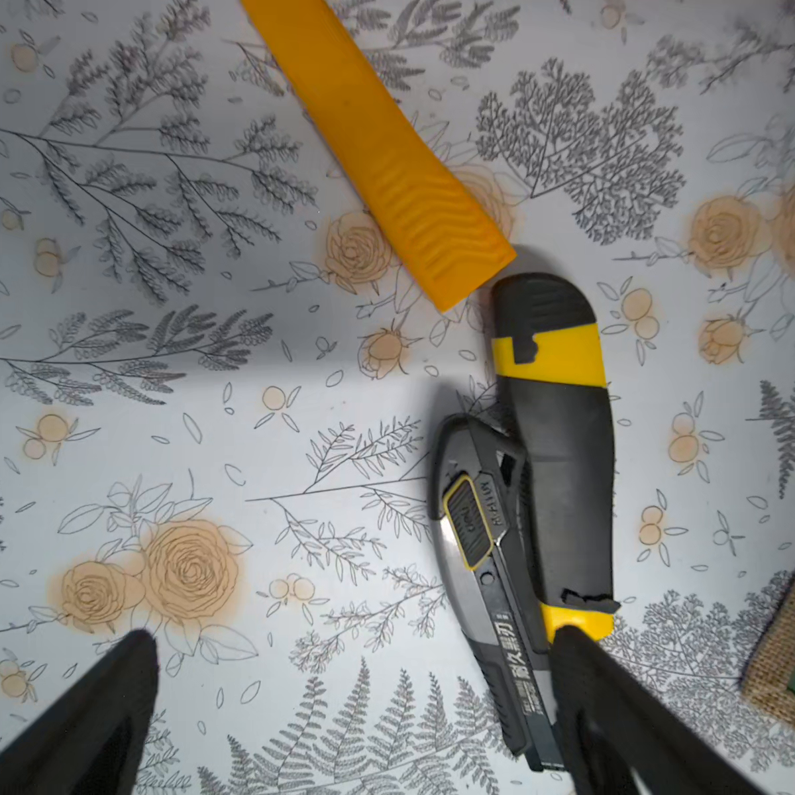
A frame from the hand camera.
Q: What's the depth of the art knife @ <562, 448> in this frame?
A: 0.169 m
Q: I want to know the distance between the gripper fingertips and the grey cutter @ <489, 572>.
A: 0.094 m
Q: does the gripper's pointing line pass within 0.043 m of the art knife @ <562, 448>
A: Nope
